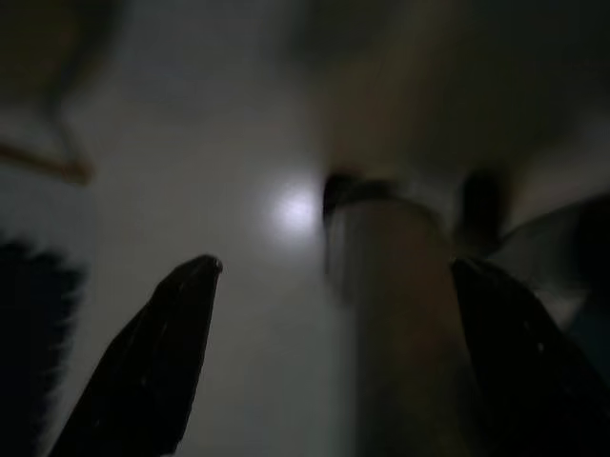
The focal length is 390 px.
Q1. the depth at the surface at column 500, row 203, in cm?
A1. 63.9 cm

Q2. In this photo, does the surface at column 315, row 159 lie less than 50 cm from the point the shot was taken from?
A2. No

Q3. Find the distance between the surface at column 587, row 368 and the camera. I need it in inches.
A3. 2.7 in

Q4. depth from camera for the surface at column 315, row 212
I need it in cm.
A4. 60.6 cm

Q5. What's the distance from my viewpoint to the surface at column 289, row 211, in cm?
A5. 60.1 cm

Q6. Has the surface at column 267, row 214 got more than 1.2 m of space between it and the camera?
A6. No

